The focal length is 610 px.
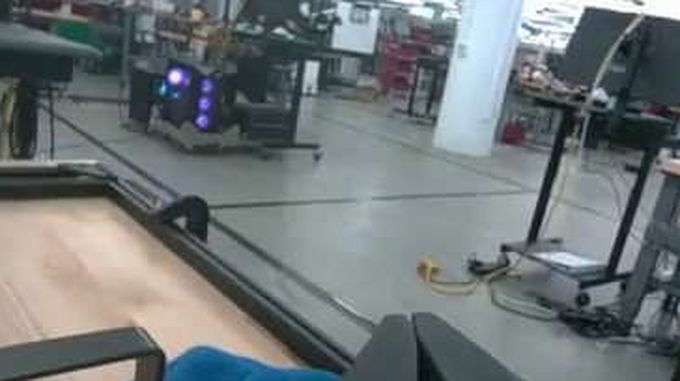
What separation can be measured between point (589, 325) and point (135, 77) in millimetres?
4182

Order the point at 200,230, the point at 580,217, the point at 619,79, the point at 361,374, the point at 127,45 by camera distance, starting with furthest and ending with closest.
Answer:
the point at 127,45 → the point at 580,217 → the point at 619,79 → the point at 200,230 → the point at 361,374

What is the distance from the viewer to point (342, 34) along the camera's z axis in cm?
564.7

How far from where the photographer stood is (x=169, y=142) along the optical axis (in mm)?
5057

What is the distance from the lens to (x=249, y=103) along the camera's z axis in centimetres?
518.1

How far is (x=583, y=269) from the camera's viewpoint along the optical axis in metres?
3.33

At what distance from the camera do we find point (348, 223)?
3.92 metres

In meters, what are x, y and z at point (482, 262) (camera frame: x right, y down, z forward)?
(0.847, 0.428, 3.572)

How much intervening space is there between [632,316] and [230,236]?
213.8cm

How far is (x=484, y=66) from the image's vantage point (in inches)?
227.06

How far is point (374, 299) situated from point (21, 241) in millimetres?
2338

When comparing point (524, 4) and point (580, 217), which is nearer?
point (580, 217)

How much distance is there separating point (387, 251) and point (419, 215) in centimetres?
88.3

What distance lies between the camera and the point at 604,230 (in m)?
4.14

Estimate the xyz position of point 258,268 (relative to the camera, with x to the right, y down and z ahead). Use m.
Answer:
(-0.398, 0.383, 2.972)

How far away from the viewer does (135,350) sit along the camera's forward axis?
12.5 cm

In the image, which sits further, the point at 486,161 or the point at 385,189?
the point at 486,161

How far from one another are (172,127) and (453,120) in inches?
103.33

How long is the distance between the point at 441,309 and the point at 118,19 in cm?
398.9

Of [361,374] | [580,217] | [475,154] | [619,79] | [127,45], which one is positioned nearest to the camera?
[361,374]

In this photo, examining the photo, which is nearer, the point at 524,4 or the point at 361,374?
the point at 361,374

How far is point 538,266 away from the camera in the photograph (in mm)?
3688

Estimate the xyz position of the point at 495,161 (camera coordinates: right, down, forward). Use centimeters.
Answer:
(156.2, -28.3, 609.8)
